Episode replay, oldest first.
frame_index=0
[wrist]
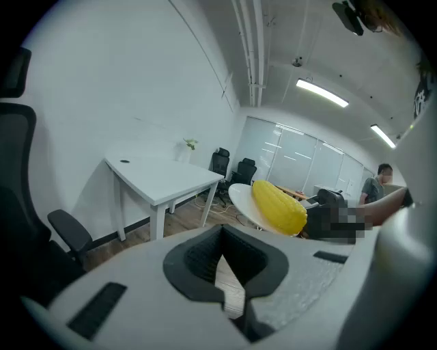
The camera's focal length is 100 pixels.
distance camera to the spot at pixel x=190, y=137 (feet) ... 4.5
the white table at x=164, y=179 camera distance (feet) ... 1.7
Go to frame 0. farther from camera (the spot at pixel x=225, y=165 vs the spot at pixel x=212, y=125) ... spot at pixel x=225, y=165
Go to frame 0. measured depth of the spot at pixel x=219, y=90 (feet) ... 5.1
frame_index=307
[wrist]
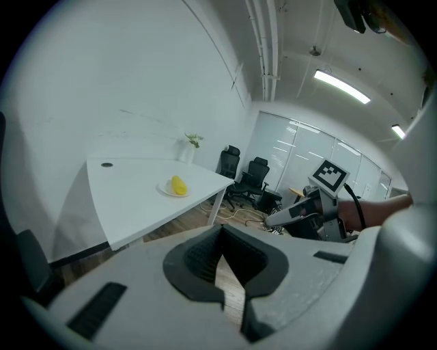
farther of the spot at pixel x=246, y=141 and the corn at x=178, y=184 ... spot at pixel x=246, y=141
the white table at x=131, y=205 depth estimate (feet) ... 0.8
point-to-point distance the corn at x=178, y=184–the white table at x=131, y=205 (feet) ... 0.6
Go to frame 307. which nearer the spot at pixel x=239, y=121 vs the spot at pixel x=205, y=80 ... spot at pixel x=205, y=80
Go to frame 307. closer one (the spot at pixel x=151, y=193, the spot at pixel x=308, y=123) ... spot at pixel x=151, y=193
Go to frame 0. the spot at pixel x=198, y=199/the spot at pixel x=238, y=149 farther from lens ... spot at pixel x=238, y=149
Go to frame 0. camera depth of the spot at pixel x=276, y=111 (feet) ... 8.6
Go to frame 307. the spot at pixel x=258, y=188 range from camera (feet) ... 7.9
